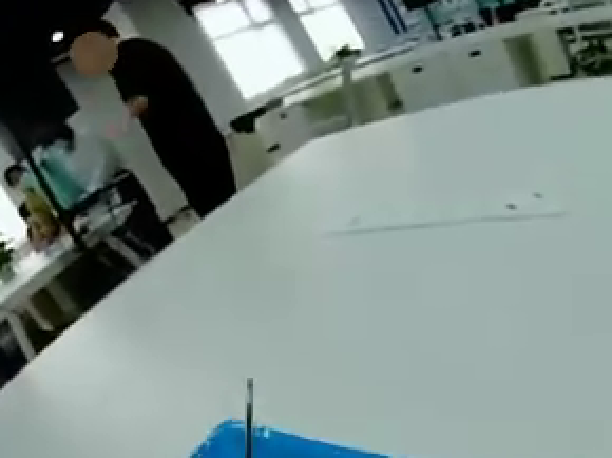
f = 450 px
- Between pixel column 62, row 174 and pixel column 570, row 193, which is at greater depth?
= pixel column 62, row 174
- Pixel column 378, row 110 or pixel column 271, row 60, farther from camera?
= pixel column 271, row 60
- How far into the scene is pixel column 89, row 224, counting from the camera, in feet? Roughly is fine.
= 7
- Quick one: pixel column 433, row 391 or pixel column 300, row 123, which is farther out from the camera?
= pixel column 300, row 123
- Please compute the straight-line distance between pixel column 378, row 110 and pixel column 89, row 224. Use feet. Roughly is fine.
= 7
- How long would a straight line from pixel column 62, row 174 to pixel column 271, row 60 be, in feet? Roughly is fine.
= 14
